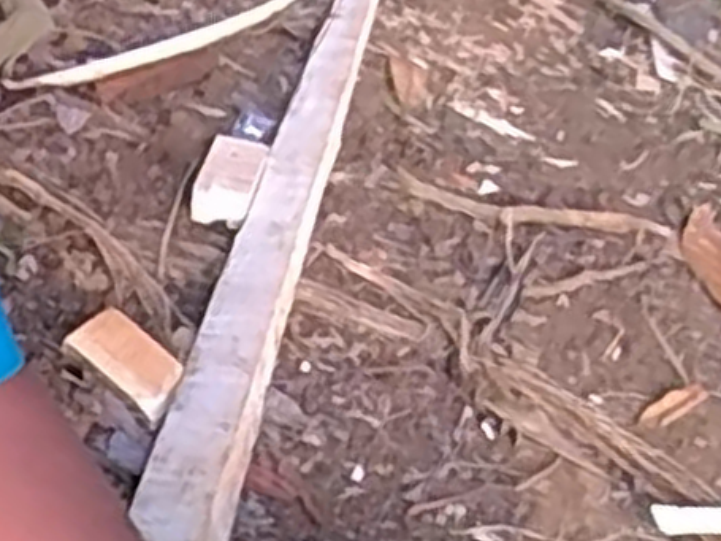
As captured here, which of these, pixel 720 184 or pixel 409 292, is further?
pixel 720 184

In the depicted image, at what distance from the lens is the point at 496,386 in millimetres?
872

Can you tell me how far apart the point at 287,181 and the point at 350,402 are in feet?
0.721

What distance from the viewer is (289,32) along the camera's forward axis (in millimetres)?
1218

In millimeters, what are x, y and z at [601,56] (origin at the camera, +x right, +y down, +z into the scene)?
(278, -248, 1385)

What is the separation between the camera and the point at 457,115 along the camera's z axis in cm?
115.8

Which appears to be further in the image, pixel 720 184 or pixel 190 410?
pixel 720 184

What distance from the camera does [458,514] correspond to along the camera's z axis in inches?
31.04

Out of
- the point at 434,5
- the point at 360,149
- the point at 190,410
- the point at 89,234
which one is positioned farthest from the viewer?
the point at 434,5

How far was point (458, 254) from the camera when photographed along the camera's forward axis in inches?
38.16

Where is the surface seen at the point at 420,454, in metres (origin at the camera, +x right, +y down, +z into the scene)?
(0.041, 0.127, 0.818)

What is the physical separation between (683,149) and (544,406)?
1.592 feet

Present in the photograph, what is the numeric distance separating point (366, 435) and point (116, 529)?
1.721 ft

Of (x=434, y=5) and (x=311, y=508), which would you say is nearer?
(x=311, y=508)

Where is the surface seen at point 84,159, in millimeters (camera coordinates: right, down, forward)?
(-226, -91, 951)

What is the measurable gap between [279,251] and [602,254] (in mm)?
296

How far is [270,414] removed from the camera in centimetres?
81.1

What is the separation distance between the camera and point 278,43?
47.40 inches

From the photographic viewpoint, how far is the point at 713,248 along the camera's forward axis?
1.113m

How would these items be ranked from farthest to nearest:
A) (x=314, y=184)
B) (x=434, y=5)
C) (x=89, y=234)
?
(x=434, y=5)
(x=314, y=184)
(x=89, y=234)

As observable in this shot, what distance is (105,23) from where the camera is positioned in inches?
43.40

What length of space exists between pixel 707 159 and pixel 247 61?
0.494 meters
